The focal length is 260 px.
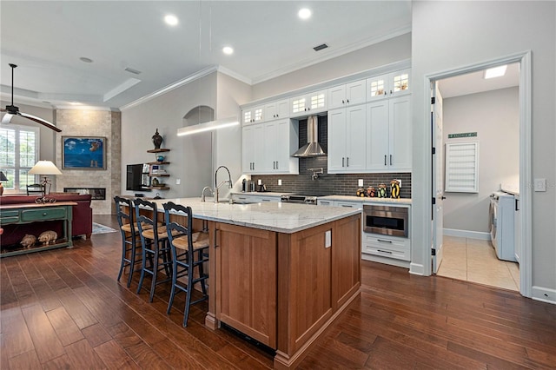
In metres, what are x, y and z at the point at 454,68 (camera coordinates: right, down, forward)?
(2.09, -1.38, 3.08)

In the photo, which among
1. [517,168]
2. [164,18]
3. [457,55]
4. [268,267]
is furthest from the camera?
[517,168]

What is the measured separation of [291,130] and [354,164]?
1533 millimetres

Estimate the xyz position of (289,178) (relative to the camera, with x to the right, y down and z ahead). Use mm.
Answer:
(252, -140, 5598)

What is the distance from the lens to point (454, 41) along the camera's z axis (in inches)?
122

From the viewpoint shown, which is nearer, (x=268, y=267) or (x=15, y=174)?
(x=268, y=267)

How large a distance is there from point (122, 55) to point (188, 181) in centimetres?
289

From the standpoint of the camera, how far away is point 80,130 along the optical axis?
8.60 m

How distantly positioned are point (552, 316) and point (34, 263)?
241 inches

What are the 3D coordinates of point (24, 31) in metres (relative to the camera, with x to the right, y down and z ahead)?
(-4.20, -2.54, 4.32)

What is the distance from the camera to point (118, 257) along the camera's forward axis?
13.4 ft

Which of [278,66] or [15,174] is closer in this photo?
[278,66]

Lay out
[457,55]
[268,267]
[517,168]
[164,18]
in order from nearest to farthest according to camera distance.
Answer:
[268,267] → [457,55] → [164,18] → [517,168]

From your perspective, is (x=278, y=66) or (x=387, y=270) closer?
(x=387, y=270)

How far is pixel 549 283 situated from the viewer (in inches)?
103

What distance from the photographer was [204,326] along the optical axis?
2.18 meters

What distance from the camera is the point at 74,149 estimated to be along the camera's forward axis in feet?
28.0

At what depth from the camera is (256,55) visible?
496cm

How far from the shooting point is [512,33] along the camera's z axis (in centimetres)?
278

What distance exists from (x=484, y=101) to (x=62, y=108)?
456 inches

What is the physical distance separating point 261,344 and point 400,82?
3.81 m

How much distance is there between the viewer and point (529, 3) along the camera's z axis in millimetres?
2682

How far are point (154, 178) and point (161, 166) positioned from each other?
1.32ft
